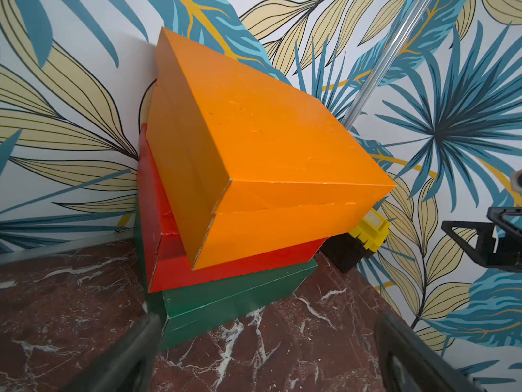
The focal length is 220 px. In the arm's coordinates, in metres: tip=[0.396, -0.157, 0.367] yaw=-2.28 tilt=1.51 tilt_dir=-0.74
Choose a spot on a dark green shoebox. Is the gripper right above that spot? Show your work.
Dark green shoebox: at (195, 308)
Where the gripper would land: below the picture
Gap right in the picture ≈ -0.008 m
Gap up in the picture ≈ 0.141 m
Picture right, in the arm's axes = (cos(yaw), sin(yaw)) = (cos(-2.28), sin(-2.28)) = (-0.651, -0.759)
Picture up, in the arm's axes = (-sin(yaw), cos(yaw)) = (0.759, -0.651)
Move = gap right × picture right + gap up × picture up = -0.008 × (-0.651, -0.759) + 0.141 × (0.759, -0.651) = (0.112, -0.086) m
Target = tip + move = (0.396, -0.157) + (0.112, -0.086) = (0.508, -0.243) m
Length of the move = √(0.112² + (-0.086)²) = 0.141 m
Lined up (within 0.02 m)? 0.141 ≥ 0.02, so no
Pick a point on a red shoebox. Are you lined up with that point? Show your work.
Red shoebox: at (169, 271)
Where the gripper would land: below the picture
Gap right in the picture ≈ -0.058 m
Gap up in the picture ≈ 0.146 m
Picture right, in the arm's axes = (cos(yaw), sin(yaw)) = (cos(-2.28), sin(-2.28)) = (-0.651, -0.759)
Picture up, in the arm's axes = (-sin(yaw), cos(yaw)) = (0.759, -0.651)
Move = gap right × picture right + gap up × picture up = -0.058 × (-0.651, -0.759) + 0.146 × (0.759, -0.651) = (0.149, -0.051) m
Target = tip + move = (0.396, -0.157) + (0.149, -0.051) = (0.545, -0.208) m
Length of the move = √(0.149² + (-0.051)²) = 0.157 m
Lined up (within 0.02 m)? 0.157 ≥ 0.02, so no
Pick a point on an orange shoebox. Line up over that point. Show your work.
Orange shoebox: at (271, 181)
Where the gripper would land: below the picture
Gap right in the picture ≈ 0.002 m
Gap up in the picture ≈ 0.110 m
Picture right, in the arm's axes = (cos(yaw), sin(yaw)) = (cos(-2.28), sin(-2.28)) = (-0.651, -0.759)
Picture up, in the arm's axes = (-sin(yaw), cos(yaw)) = (0.759, -0.651)
Move = gap right × picture right + gap up × picture up = 0.002 × (-0.651, -0.759) + 0.110 × (0.759, -0.651) = (0.082, -0.073) m
Target = tip + move = (0.396, -0.157) + (0.082, -0.073) = (0.478, -0.230) m
Length of the move = √(0.082² + (-0.073)²) = 0.110 m
Already lined up (within 0.02 m)? 0.110 ≥ 0.02, so no
